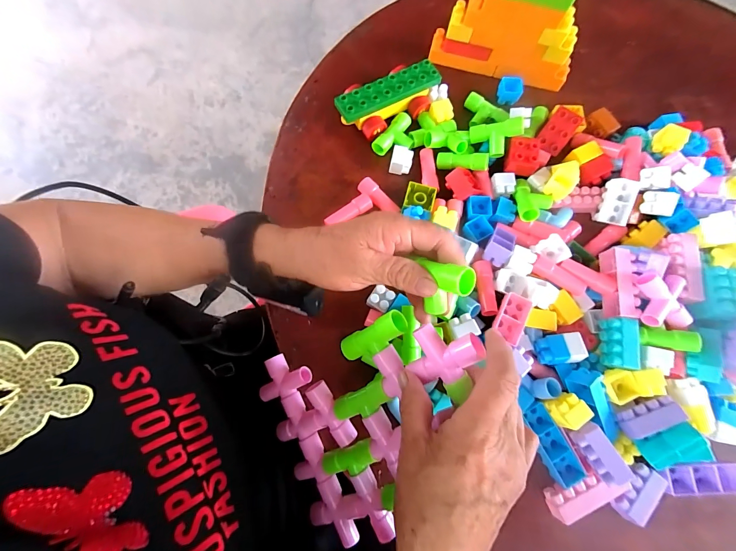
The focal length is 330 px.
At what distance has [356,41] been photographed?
0.45 meters

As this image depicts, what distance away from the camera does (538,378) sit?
32.7 centimetres

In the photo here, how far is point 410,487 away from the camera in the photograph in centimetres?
18.8

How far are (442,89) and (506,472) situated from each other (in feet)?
1.33

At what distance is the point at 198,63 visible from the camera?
106.4 centimetres

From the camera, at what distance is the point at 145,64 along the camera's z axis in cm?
106.0

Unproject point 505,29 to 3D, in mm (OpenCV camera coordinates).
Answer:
(158, -283, 384)

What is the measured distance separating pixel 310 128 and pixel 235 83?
0.83m

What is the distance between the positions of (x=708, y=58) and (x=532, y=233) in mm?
380

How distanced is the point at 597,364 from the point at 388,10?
20.27 inches

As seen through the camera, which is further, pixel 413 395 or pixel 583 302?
pixel 583 302

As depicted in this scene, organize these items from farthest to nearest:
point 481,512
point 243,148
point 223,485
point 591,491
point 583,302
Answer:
point 243,148 > point 583,302 > point 591,491 > point 223,485 > point 481,512

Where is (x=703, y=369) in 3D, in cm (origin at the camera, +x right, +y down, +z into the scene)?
(30.1, 8.4, 29.9)

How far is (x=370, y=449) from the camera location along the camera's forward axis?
27.1 centimetres

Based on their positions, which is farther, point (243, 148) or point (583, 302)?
point (243, 148)

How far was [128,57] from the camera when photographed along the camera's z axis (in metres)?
1.07

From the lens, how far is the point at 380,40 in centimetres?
45.1

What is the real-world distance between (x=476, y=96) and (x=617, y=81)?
0.21 meters

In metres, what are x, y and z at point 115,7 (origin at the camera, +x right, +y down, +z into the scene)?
(-0.818, -0.871, 1.080)

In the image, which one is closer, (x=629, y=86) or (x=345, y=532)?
(x=345, y=532)

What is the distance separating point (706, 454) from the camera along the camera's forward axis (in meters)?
0.28

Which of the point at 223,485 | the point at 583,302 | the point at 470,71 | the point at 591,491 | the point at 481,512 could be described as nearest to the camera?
the point at 481,512

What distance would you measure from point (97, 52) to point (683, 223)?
155.1cm
